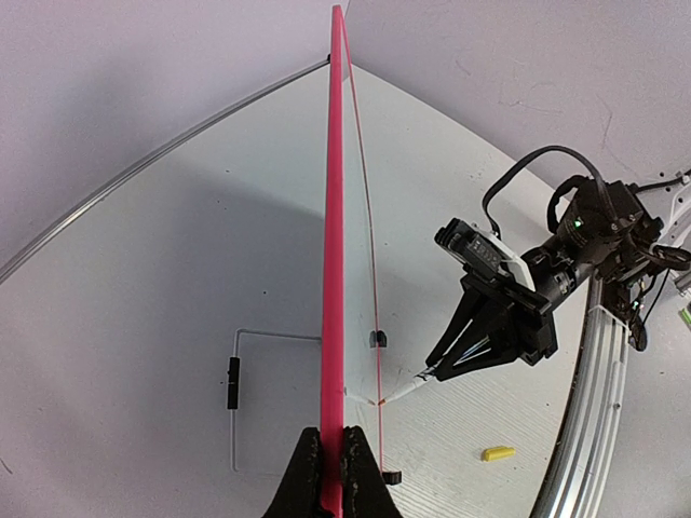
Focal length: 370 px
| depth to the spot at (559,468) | 0.36 metres. |
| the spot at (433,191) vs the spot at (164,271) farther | The spot at (433,191). |
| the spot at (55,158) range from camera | 0.37 metres. |
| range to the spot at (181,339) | 0.37 metres. |
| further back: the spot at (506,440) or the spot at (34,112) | The spot at (506,440). |
